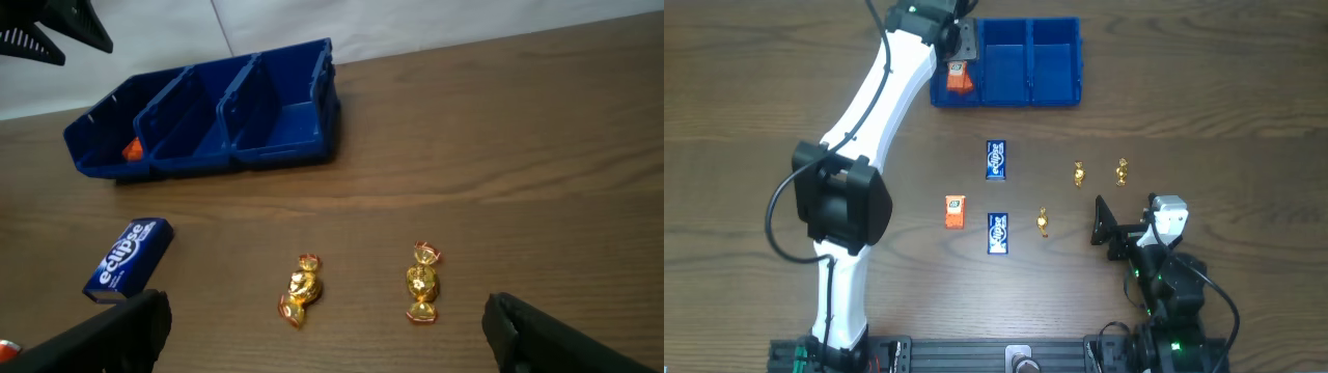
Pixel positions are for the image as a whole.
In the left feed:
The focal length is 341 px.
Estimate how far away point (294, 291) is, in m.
0.241
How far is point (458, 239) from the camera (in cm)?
25.9
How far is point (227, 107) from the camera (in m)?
0.347
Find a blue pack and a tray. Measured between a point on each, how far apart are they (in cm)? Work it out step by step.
Blue pack: at (130, 257), depth: about 28.4 cm
Tray: at (281, 115), depth: about 46.4 cm
Difference across the image: about 18.9 cm
Depth difference = 46.4 - 28.4 = 18.0 cm
Distance = sqrt(difference across the image^2 + depth difference^2) = sqrt(18.9^2 + 18.0^2) = 26.1 cm
